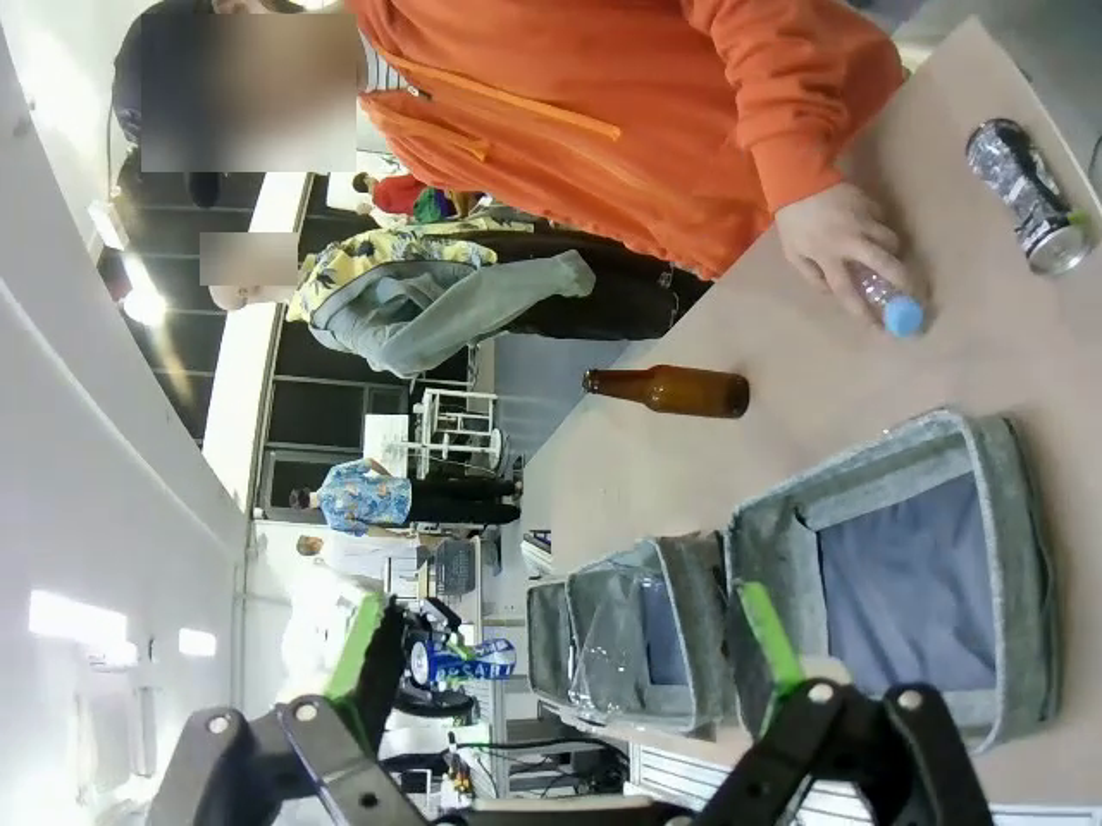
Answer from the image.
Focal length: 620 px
<question>Can you tell how far the brown bottle is from the camera? (Unit: inches) Round it. Return JSON.</question>
<answer>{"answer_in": 26}</answer>
<question>open gripper how much for the brown bottle? (Unit: inches) Round it. Return JSON.</question>
<answer>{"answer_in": 2}</answer>
